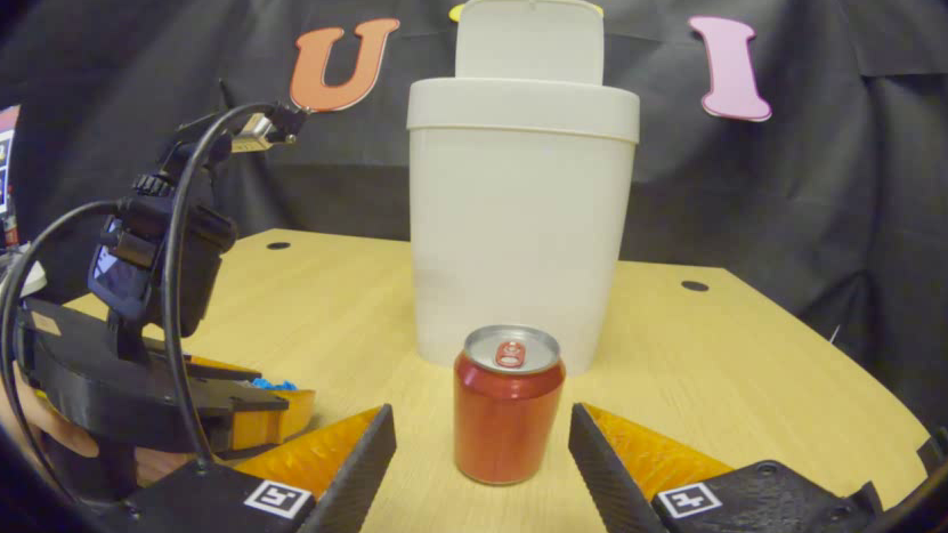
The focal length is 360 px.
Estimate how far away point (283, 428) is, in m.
0.18
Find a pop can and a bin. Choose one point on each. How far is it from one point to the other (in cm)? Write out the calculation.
Pop can: pixel (508, 402), depth ≈ 17.4 cm
Bin: pixel (520, 220), depth ≈ 29.5 cm
Gap across the image ≈ 11.9 cm
Depth gap = 29.5 - 17.4 = 12.1 cm
Distance = √(gap across the image² + depth gap²) = √(11.9² + 12.1²) = 17.0 cm
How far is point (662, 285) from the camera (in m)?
0.62
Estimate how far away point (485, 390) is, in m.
0.18
